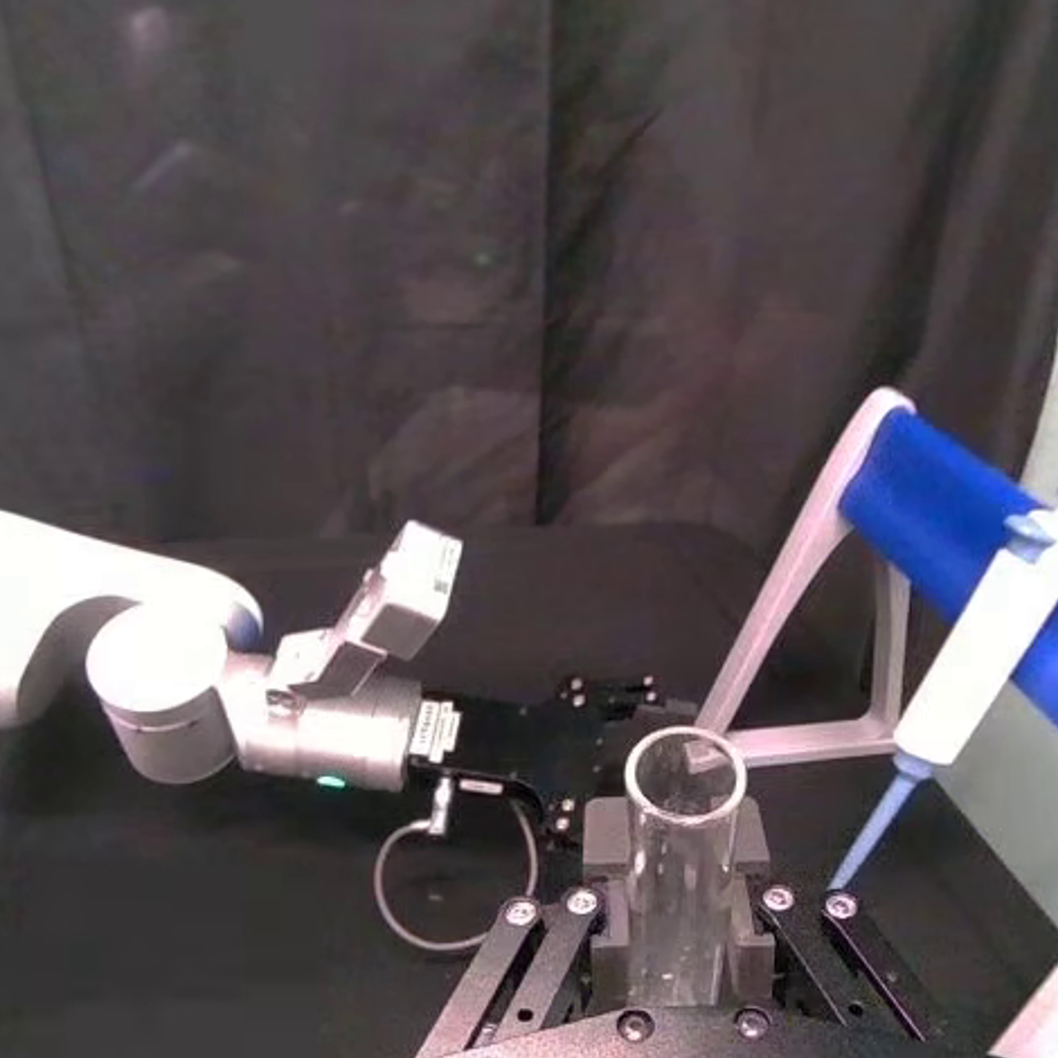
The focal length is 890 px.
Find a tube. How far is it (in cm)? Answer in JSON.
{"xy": [683, 770], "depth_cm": 14.2}
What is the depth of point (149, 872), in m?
0.494
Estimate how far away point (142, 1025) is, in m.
0.420
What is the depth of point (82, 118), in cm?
63.5
